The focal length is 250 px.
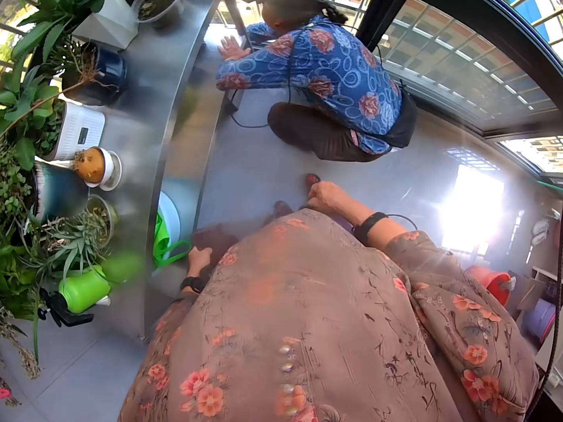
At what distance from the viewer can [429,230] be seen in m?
1.308

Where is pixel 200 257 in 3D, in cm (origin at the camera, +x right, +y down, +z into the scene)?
(-20.9, 12.0, 60.8)

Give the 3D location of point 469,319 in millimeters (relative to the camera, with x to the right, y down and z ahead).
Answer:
(147, 85, 136)

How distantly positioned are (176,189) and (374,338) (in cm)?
106.8

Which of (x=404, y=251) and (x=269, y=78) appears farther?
(x=269, y=78)

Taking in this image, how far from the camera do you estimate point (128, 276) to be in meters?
0.594

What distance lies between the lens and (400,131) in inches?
30.92

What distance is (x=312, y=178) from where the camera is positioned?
1.318 metres

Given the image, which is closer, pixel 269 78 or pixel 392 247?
pixel 392 247

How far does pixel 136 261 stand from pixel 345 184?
3.568ft

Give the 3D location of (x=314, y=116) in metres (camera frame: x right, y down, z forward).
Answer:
(0.116, -0.333, 0.822)

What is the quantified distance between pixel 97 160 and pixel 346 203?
598 millimetres

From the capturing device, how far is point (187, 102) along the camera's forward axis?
2.945 feet

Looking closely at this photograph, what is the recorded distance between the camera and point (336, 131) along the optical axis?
82.4 centimetres

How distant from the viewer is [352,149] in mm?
839

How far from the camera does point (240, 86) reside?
2.105ft

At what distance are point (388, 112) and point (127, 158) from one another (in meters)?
0.836

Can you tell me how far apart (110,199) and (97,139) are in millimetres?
177

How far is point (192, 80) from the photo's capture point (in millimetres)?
843

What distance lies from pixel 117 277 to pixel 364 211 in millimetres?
697
